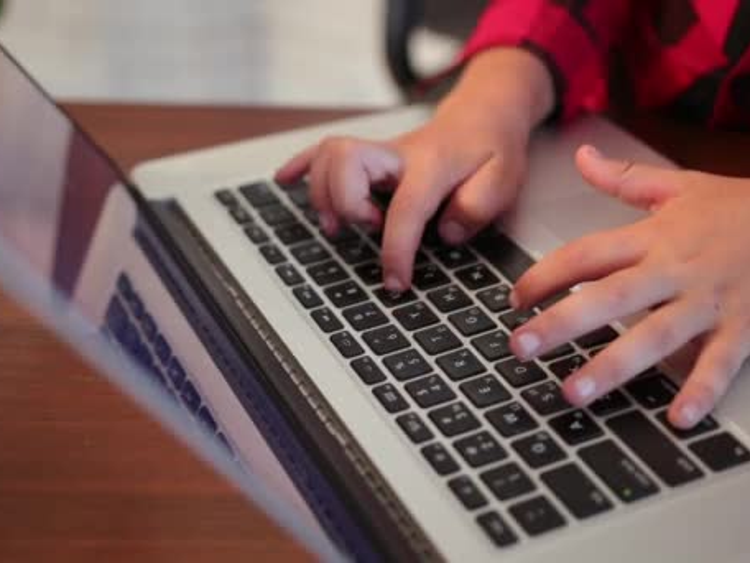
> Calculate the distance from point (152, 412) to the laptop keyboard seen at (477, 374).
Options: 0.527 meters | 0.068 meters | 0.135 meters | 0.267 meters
0.135 meters
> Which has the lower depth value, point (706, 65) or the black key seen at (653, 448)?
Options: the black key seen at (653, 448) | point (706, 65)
the black key seen at (653, 448)
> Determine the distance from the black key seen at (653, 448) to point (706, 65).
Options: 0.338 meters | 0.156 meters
0.338 meters
